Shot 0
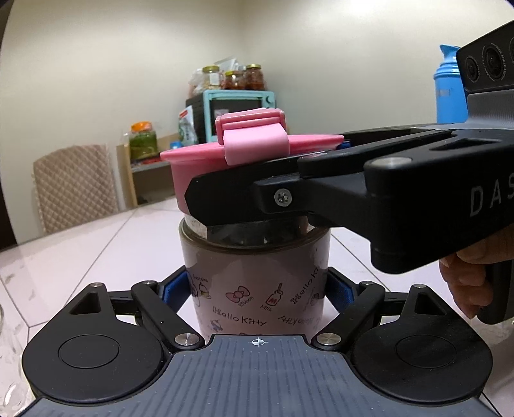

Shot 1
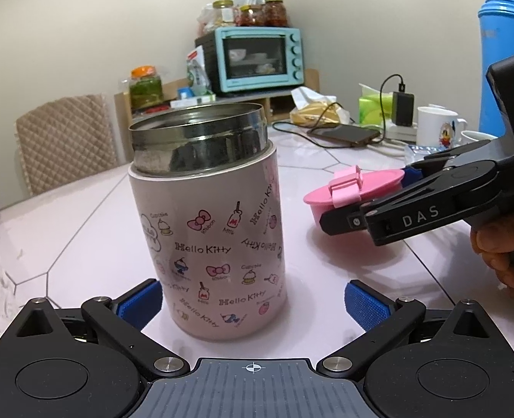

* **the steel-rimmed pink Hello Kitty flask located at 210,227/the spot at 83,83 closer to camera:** the steel-rimmed pink Hello Kitty flask located at 210,227
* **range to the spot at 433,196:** 12.5 cm
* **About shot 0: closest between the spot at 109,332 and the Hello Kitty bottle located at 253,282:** the spot at 109,332
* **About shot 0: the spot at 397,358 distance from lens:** 4.7 cm
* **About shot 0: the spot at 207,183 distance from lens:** 9.1 cm
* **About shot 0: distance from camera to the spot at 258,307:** 10.1 cm
